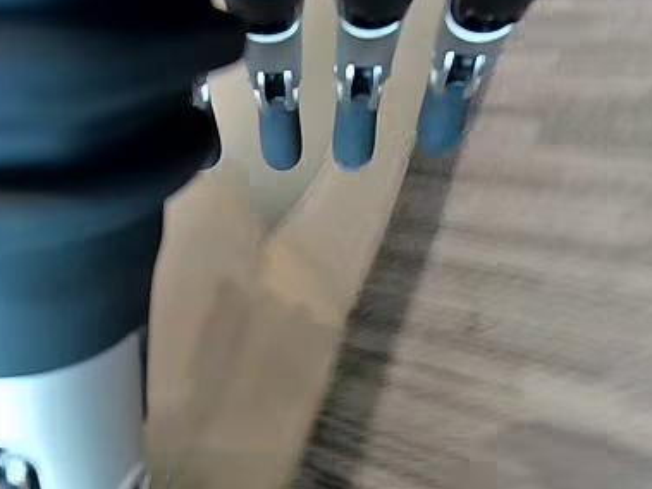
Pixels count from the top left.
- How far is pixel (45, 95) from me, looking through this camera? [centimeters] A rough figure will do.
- Roughly 4 cm from the viewpoint.
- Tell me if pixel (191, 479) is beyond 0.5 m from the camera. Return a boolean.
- false
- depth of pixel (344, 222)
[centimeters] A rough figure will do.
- Looks like 50 cm.
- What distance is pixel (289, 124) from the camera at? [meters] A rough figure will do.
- Somewhere near 0.17 m.
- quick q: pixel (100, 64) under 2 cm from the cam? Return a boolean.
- false
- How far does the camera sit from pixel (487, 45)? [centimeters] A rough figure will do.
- Looks like 14 cm.
